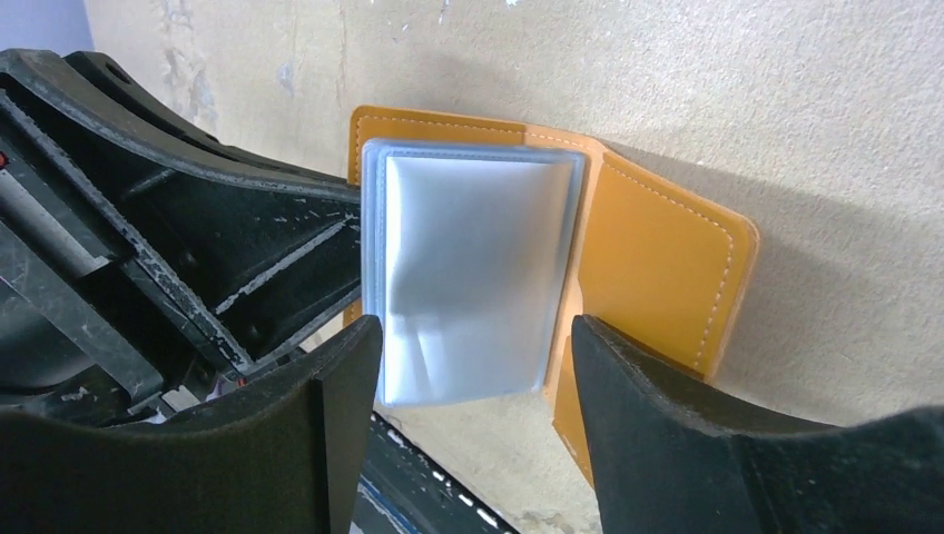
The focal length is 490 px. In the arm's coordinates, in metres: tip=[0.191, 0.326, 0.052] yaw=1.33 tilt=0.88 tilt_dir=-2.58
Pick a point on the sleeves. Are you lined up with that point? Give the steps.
Sleeves: at (473, 267)
Going straight down, the gripper lands at: (497, 314)
Gap right in the picture ≈ -0.004 m
Gap up in the picture ≈ 0.017 m
Picture right, in the arm's axes = (cos(yaw), sin(yaw)) = (cos(1.33), sin(1.33)) = (0.238, 0.971)
Picture up, in the arm's axes = (-sin(yaw), cos(yaw)) = (-0.971, 0.238)
Move = gap right · picture right + gap up · picture up = -0.004 · (0.238, 0.971) + 0.017 · (-0.971, 0.238) = (-0.017, 0.000) m
New position = tip + move = (0.191, 0.326) + (-0.017, 0.000) = (0.174, 0.326) m
Distance to move = √((-0.017)² + 0.000²) = 0.017 m
Lined up (within 0.02 m)? 0.017 < 0.02, so yes
